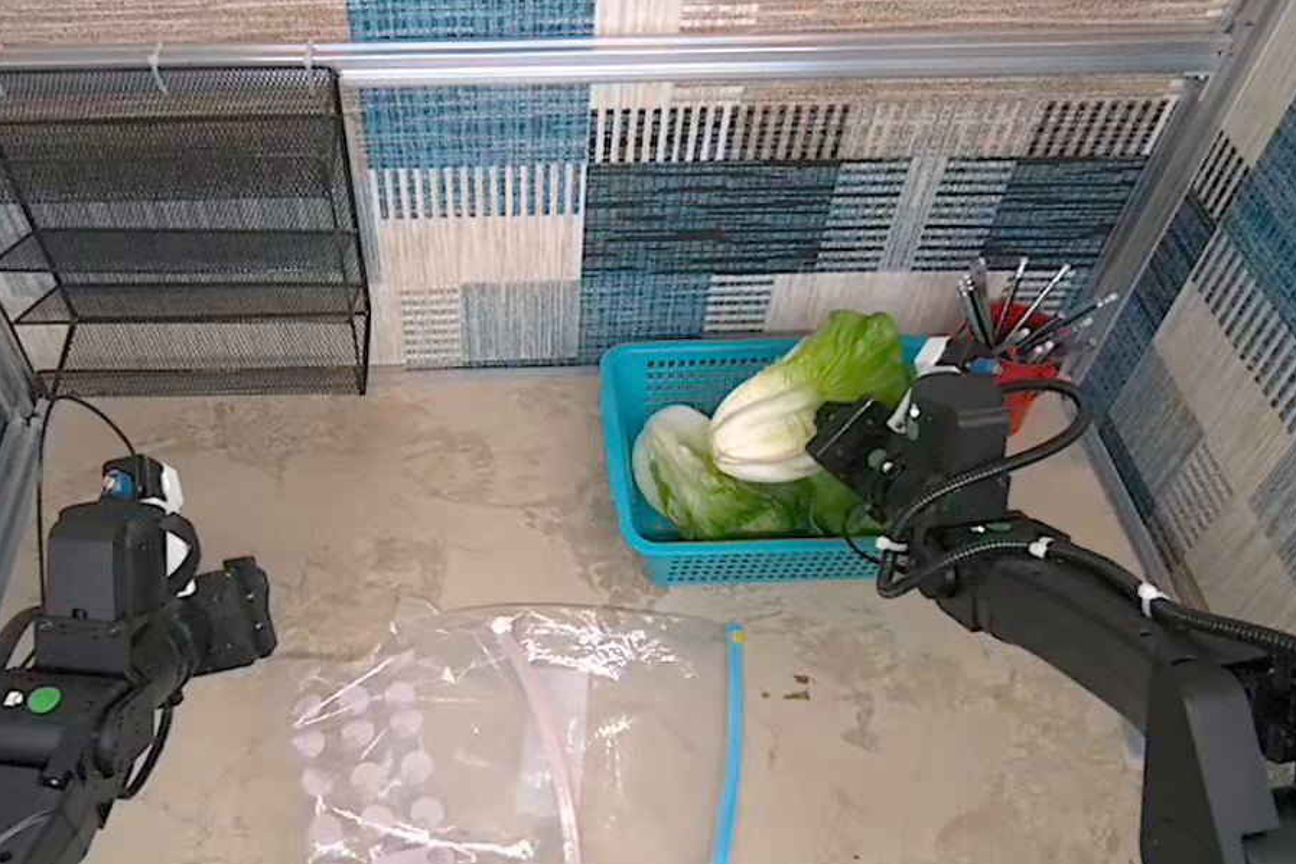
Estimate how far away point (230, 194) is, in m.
1.091
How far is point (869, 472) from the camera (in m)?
0.820
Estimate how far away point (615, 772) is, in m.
0.927
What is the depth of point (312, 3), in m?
0.930
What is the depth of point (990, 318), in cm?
111.9
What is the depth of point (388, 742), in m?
0.900
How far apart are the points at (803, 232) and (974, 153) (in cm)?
17.6
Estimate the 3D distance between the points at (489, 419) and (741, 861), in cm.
53.0
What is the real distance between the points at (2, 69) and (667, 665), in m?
0.772
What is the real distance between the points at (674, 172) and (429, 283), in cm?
28.4
